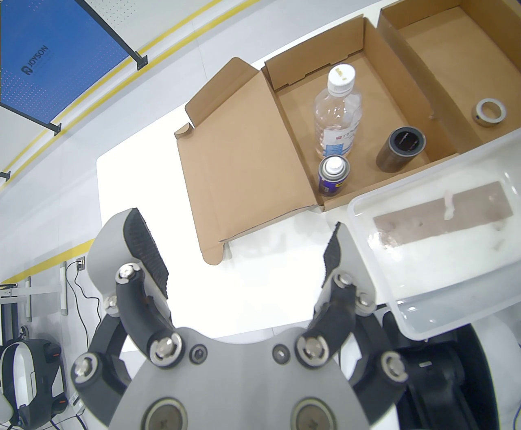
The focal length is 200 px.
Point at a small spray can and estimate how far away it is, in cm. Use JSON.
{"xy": [333, 176], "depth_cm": 28.4}
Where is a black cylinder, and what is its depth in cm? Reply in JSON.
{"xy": [400, 148], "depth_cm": 30.7}
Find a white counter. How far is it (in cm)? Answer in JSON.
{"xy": [134, 184], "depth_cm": 55.2}
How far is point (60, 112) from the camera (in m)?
2.18
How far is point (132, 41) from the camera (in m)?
1.75
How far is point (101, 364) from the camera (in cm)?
6.6
